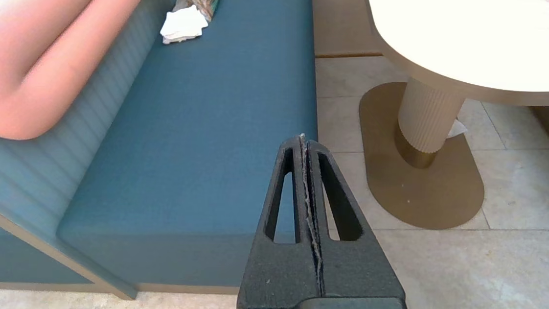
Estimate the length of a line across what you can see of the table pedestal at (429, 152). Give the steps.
Physical size ≈ 38.7 cm
Edges: (366, 167), (467, 144)
Apparent size = √((467 - 366)² + (167 - 144)²) = 104 px
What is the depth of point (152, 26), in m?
0.952
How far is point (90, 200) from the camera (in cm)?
61.4
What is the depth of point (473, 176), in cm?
105.9
